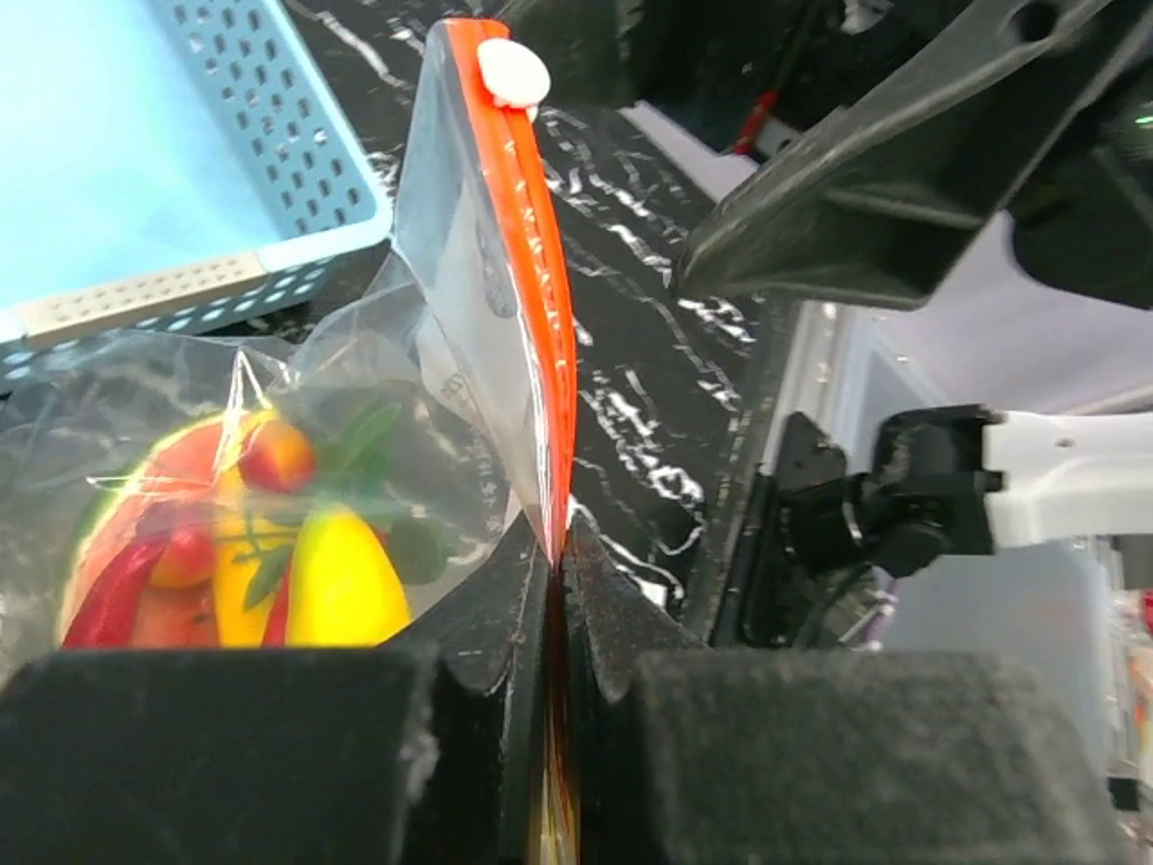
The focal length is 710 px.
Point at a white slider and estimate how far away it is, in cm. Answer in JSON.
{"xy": [517, 81], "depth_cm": 13.7}
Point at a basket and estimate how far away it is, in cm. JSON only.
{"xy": [190, 184], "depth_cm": 33.5}
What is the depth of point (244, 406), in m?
0.305
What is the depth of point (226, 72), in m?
0.332
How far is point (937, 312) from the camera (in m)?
0.665
